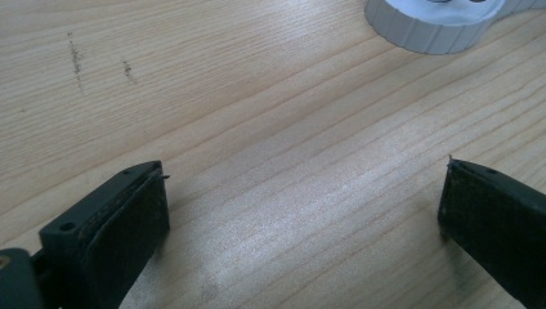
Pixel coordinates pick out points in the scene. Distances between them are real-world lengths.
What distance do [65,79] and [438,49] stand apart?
17.0cm

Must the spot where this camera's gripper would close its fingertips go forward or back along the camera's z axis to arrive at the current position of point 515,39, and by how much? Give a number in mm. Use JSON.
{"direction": "forward", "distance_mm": 19}

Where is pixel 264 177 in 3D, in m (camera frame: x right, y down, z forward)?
(-0.003, 0.008, 0.103)

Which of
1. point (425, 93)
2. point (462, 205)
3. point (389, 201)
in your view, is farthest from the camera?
point (425, 93)

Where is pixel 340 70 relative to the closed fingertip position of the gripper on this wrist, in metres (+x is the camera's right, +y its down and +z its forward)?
(0.021, -0.045, 0.012)

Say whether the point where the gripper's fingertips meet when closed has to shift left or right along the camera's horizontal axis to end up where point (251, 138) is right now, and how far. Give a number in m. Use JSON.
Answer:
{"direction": "left", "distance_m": 0.018}

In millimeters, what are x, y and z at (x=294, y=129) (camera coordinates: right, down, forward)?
(8, -10, 112)

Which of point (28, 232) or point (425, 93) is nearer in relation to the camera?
point (28, 232)

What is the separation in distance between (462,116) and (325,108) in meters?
0.056

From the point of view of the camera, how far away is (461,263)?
0.089 metres

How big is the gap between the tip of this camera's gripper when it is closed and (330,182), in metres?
0.016

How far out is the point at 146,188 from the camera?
0.073m

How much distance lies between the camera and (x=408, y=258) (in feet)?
0.294

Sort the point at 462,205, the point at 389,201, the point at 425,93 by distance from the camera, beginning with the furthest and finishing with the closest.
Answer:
the point at 425,93 > the point at 389,201 > the point at 462,205

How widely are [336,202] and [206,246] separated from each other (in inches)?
1.84

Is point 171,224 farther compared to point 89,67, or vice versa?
point 89,67

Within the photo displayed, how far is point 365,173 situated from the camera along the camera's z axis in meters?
0.103

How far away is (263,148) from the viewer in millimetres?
108

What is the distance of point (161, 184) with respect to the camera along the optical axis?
8.1cm

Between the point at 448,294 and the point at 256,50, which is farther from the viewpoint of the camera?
the point at 256,50

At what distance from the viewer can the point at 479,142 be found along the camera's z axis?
0.108 m

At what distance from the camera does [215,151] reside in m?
0.108

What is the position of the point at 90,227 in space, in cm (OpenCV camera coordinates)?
(-3.7, 1.5, 5.6)

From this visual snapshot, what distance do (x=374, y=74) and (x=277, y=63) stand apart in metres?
0.043

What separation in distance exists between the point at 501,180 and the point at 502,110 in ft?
0.210

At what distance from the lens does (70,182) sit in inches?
4.04
